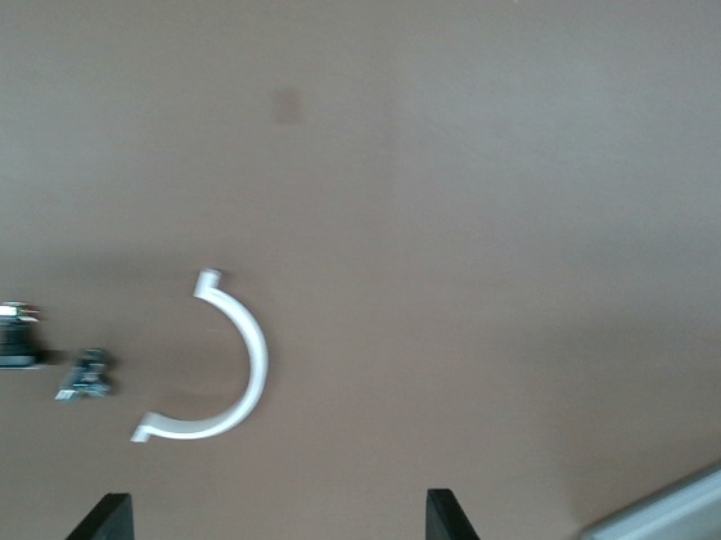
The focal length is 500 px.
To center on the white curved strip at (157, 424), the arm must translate left.
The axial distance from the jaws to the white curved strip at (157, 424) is 13.6 inches.
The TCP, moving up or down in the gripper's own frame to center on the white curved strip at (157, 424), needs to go 3.3 inches down.
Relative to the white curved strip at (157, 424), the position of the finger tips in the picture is lower.
